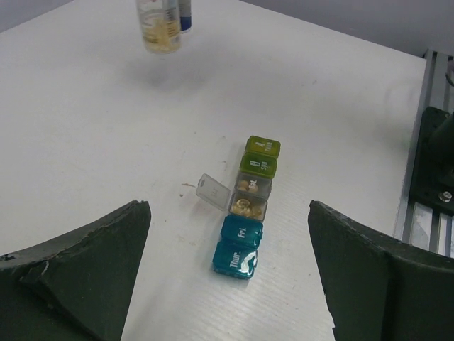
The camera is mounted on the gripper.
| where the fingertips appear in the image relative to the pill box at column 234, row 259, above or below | above |
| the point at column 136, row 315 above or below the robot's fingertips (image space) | below |
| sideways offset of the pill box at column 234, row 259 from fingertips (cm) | 0.6 to the right |
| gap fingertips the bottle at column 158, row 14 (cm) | 30.4 |
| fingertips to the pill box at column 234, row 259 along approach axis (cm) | 2.2 |
